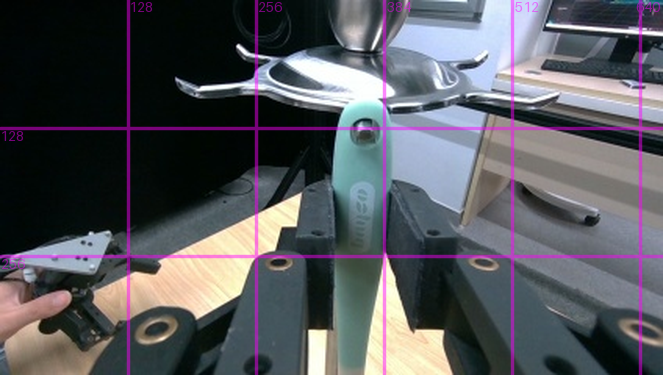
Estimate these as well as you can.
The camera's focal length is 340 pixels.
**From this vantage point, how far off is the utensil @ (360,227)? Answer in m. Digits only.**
0.10

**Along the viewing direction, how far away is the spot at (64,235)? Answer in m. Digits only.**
1.34

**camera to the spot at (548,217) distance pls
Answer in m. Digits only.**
1.71

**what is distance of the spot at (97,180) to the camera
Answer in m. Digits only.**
1.35

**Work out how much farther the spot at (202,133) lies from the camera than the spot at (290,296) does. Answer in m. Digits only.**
1.56

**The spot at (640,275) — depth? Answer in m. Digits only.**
1.38

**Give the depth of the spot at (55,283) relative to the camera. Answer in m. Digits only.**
0.37

